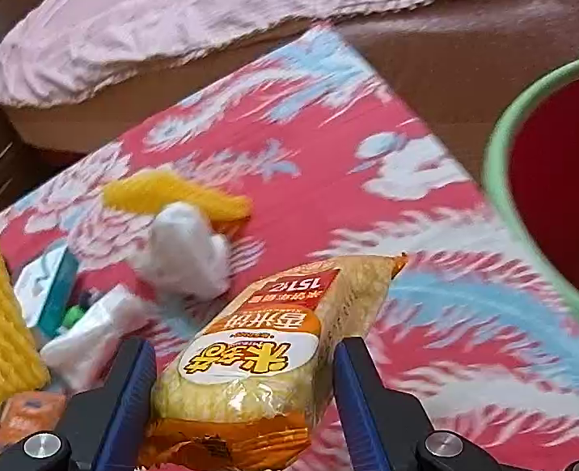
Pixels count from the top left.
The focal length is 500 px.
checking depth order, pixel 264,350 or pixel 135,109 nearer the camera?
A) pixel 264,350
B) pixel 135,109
A

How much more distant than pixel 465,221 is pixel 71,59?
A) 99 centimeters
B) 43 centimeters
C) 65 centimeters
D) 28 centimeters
A

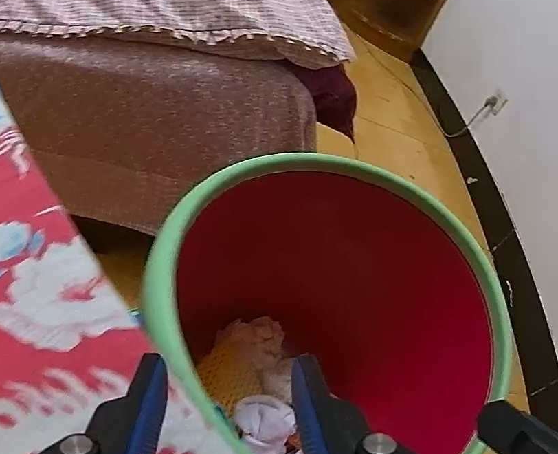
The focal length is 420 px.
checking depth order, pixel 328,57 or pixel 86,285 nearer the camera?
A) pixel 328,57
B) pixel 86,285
B

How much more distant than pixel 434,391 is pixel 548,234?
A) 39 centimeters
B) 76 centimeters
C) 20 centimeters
B

